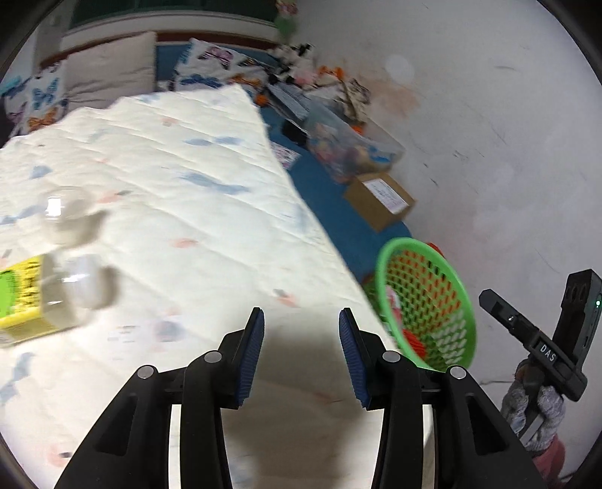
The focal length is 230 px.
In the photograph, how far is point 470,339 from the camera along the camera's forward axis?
33.7cm

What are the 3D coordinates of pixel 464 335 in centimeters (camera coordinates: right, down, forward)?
(32.7, 15.7, 35.6)

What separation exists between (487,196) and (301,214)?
82.3 centimetres

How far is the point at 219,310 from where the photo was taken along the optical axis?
0.590 feet

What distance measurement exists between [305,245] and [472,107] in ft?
3.111

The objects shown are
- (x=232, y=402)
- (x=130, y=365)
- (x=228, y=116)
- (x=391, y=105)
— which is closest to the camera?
(x=232, y=402)

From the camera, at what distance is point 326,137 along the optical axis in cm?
91.0

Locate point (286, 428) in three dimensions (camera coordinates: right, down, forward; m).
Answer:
(-0.010, 0.132, 0.142)

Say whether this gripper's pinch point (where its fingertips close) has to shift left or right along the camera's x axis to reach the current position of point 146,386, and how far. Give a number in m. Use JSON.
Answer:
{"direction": "left", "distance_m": 0.052}

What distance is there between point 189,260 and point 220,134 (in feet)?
0.792

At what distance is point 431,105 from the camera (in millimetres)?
727

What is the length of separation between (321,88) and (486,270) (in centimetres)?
121.1

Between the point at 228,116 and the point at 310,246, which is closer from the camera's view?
the point at 310,246

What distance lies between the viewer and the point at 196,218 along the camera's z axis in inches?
8.70

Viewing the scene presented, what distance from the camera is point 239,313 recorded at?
0.185m

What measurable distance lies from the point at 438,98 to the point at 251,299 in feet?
3.512

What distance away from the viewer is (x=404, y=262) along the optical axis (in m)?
0.448

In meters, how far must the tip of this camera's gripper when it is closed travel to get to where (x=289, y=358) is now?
0.069

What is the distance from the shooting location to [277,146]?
3.120ft

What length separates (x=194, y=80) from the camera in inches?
37.22

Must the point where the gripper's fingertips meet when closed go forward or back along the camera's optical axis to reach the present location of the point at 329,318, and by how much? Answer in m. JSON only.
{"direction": "forward", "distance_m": 0.083}

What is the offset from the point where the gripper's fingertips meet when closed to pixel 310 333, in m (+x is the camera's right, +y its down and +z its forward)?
(0.009, 0.034, 0.067)

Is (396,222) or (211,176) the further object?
(396,222)

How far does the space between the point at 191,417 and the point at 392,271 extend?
47.7cm

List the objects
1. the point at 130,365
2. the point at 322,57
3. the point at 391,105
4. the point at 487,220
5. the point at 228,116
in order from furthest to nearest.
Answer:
the point at 322,57 → the point at 391,105 → the point at 487,220 → the point at 228,116 → the point at 130,365

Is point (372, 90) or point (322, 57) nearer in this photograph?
point (372, 90)

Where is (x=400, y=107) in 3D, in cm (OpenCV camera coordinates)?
(47.0, -69.9, 85.5)
